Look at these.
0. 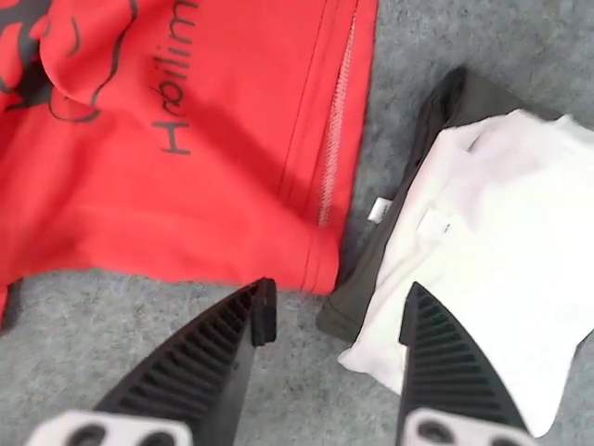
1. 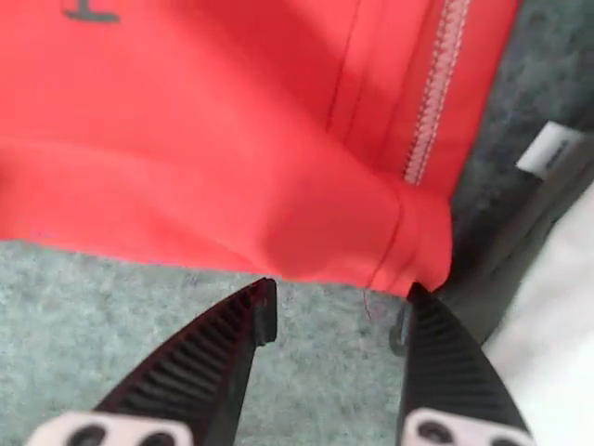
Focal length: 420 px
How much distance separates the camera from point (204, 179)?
5.1 in
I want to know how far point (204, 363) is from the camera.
3.7 in
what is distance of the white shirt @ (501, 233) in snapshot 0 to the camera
7.9 in
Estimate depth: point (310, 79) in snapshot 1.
4.6 in
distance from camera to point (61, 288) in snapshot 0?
9.8 in
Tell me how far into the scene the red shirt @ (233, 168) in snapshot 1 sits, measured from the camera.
4.9 in
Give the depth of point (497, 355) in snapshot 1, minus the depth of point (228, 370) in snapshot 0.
1.0 in
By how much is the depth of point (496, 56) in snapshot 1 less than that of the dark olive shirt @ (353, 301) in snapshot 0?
4.9 in
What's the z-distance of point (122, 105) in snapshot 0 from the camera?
8.5 in
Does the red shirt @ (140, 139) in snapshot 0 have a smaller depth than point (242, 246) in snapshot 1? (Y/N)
N
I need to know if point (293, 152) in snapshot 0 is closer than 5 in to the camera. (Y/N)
N
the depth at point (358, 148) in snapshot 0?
9.3 in
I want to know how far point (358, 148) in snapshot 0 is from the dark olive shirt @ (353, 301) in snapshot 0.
3.4 in
